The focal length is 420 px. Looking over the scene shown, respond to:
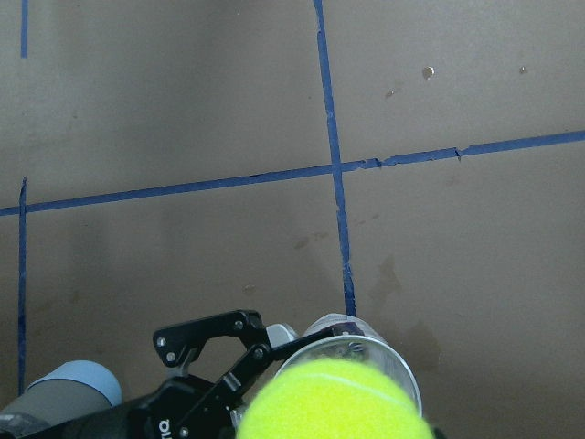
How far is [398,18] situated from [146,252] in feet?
1.283

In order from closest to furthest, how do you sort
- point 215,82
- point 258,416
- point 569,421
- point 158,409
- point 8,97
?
point 258,416
point 158,409
point 569,421
point 215,82
point 8,97

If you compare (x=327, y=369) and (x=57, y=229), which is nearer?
(x=327, y=369)

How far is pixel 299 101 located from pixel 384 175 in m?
0.129

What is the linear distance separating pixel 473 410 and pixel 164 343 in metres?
0.311

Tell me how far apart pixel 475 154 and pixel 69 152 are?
1.576ft

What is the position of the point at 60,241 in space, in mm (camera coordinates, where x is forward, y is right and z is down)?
(520, -287, 29)

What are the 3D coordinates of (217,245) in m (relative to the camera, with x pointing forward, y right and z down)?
(0.480, -0.087, 0.031)

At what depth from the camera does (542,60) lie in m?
0.435

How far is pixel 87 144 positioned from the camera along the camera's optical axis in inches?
20.83

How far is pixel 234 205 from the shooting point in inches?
18.98

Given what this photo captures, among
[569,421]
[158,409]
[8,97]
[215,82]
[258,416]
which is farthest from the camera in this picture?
[8,97]

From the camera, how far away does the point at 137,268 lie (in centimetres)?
49.6

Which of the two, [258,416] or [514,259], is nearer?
[258,416]

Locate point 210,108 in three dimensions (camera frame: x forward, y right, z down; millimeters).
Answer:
(502, -99, -130)

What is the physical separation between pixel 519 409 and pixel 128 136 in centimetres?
51.8

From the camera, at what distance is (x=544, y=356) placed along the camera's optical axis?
402mm

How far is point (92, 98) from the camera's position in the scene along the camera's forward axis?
536mm

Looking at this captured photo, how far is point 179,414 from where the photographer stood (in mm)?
239

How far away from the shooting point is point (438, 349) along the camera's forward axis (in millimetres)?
422

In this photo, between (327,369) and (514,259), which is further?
(514,259)

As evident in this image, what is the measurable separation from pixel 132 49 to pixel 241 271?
0.314 metres

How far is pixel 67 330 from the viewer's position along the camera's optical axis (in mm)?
503
